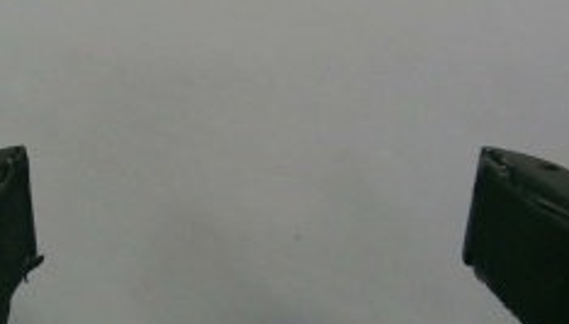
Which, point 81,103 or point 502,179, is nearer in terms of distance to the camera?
point 502,179

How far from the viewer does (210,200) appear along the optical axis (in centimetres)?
15.1

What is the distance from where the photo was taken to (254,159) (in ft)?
0.533

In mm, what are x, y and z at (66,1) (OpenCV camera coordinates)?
(-77, -57, 177)

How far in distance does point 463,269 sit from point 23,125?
0.443ft

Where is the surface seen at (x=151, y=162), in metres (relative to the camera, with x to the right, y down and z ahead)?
(-0.039, 0.000, 0.153)

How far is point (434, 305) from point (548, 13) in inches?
5.85

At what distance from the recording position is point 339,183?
0.165m

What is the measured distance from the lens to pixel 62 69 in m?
0.162

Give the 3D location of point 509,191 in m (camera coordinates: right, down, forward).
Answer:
(0.034, 0.004, 0.088)

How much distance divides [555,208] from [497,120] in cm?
12.2

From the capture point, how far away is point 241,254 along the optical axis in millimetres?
145

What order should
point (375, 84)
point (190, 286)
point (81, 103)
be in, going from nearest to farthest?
point (190, 286) → point (81, 103) → point (375, 84)

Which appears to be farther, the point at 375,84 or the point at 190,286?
the point at 375,84

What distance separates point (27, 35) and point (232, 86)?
0.071 meters

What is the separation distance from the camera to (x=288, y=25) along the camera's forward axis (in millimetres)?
196

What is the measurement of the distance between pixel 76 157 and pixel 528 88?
0.535ft

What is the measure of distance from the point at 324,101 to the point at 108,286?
9.3cm

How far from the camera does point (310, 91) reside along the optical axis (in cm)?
18.2

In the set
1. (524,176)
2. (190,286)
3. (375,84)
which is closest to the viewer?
(524,176)

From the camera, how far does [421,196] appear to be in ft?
0.561

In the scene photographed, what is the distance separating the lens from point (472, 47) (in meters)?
0.214
